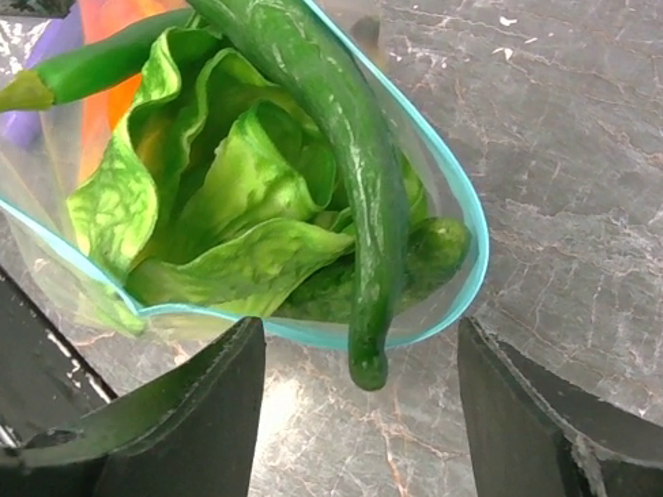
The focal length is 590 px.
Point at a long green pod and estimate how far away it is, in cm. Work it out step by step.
Location: (83, 71)
Edges: (30, 68), (47, 108)
Span in pixels = √((47 − 30)² + (108 − 68)²) = 43 px
True span ≈ 1.2 cm
Depth = focal length × true span ÷ span in pixels = 590 × 1.2 ÷ 43 = 16.5 cm
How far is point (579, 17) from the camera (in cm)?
38.4
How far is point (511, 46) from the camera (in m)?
0.39
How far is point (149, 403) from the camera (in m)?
0.09
